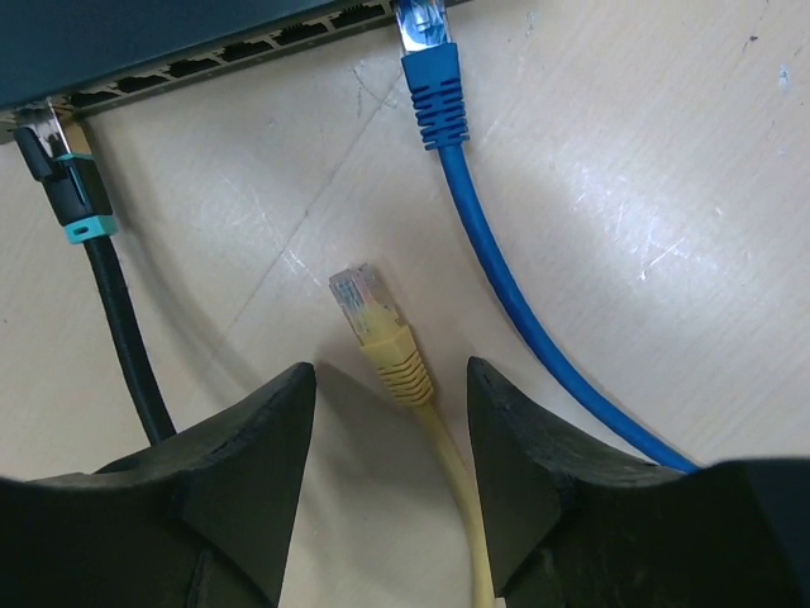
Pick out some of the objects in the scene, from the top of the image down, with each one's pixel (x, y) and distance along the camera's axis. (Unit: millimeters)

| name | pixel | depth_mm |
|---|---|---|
| blue ethernet cable | [430, 62] | 115 |
| black ethernet cable | [56, 151] | 127 |
| yellow ethernet cable | [385, 338] | 141 |

